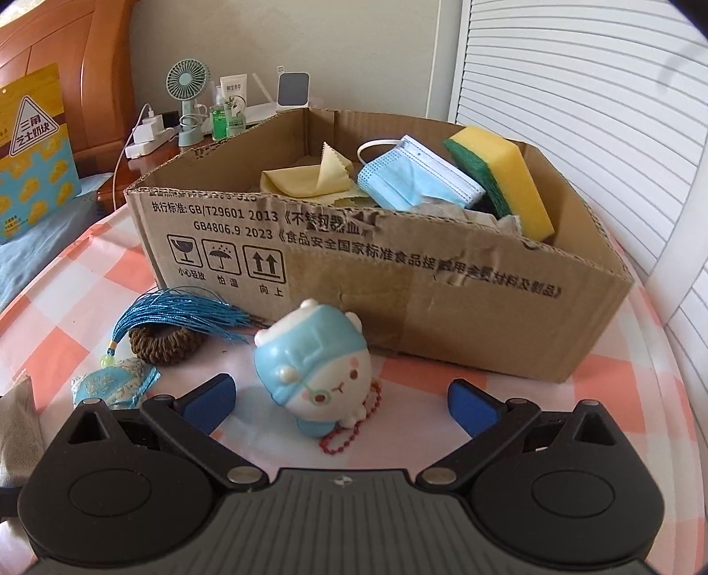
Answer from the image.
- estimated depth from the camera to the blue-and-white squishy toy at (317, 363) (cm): 11.7
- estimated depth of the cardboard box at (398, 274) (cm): 13.1
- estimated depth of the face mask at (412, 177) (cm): 21.7
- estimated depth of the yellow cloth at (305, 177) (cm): 23.8
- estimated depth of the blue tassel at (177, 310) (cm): 16.3
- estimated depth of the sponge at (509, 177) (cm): 16.9
